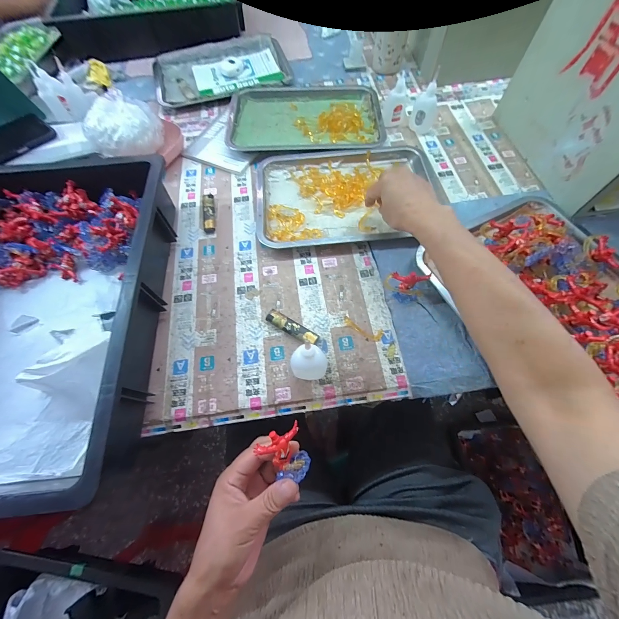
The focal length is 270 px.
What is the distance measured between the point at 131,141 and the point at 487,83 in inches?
29.74

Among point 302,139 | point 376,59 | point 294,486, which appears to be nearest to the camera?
point 294,486

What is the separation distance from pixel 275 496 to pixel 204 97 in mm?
748

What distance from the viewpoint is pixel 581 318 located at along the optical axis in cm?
34.1

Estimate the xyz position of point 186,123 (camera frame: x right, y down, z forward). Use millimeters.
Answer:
(-264, -398, 588)

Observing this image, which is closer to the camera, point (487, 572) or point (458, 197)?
point (487, 572)

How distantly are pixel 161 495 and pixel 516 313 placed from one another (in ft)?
3.82

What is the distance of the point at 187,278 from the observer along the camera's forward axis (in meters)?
0.43

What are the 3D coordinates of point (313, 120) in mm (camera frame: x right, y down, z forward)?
(9, -387, 560)

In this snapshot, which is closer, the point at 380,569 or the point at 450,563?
the point at 380,569

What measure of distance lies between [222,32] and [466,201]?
2.334 ft

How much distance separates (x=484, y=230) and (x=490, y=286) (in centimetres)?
21.9

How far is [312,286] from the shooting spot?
42.0 cm

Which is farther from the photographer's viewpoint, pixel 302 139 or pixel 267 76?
pixel 267 76

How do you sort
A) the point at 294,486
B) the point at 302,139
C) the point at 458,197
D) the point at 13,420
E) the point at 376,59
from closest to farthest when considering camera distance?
the point at 294,486, the point at 13,420, the point at 458,197, the point at 302,139, the point at 376,59

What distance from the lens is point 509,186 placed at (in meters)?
0.49

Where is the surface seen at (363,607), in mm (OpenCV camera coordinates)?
(49, 268, 247)

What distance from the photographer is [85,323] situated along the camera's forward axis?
15.47 inches

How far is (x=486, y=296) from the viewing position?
0.867ft

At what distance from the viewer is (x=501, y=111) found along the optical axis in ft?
1.78

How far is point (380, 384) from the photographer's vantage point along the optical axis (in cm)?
35.6

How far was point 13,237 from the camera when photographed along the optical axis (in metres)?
0.41

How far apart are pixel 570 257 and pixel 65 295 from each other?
2.392 ft
